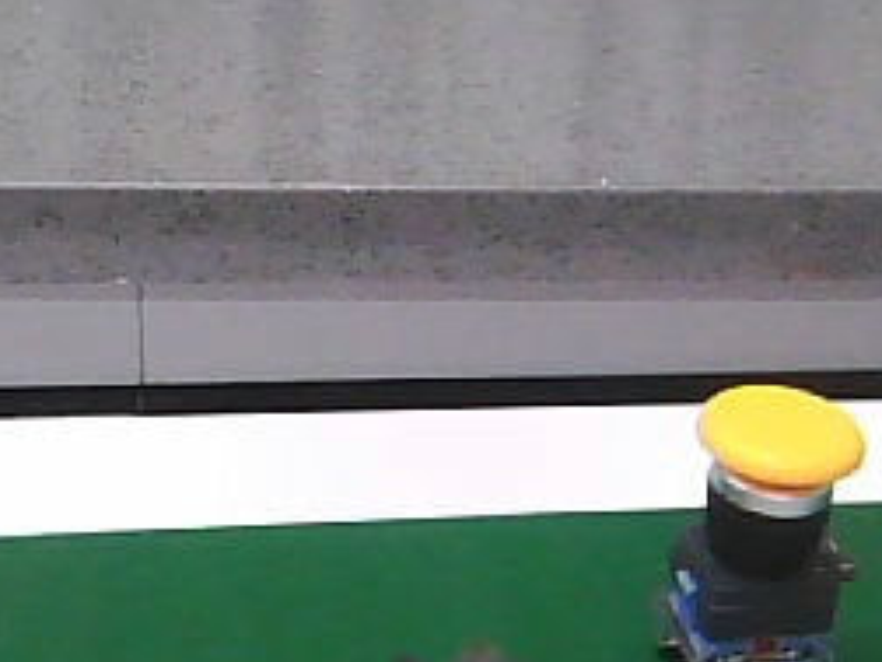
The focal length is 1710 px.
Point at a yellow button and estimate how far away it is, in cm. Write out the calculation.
Pixel: (778, 436)
Edges: (701, 437), (862, 437)
Span in the image = 862 - 701 = 161 px
Actual span ~ 3.7 cm
Depth = focal length * actual span / span in the image = 1710 * 3.7 / 161 = 39.3 cm
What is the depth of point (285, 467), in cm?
62.7
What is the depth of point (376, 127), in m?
0.670
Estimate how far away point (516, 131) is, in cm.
67.6
